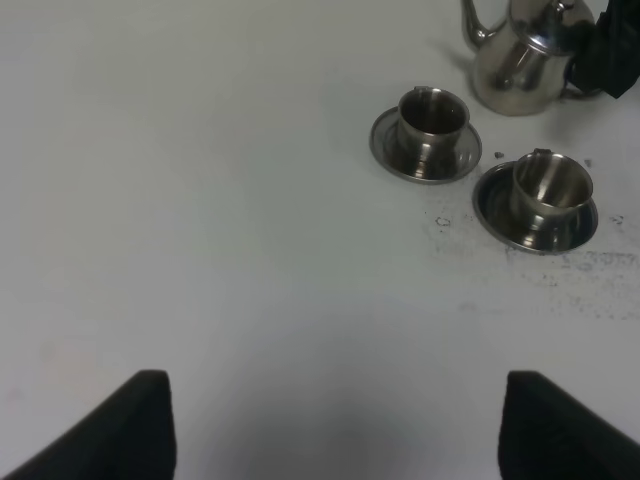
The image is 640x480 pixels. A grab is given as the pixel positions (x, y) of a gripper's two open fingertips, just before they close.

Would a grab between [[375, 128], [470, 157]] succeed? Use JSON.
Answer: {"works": true}

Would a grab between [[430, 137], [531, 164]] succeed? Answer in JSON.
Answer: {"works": false, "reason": "slips"}

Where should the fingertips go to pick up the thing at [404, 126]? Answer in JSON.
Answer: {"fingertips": [[374, 132], [472, 154]]}

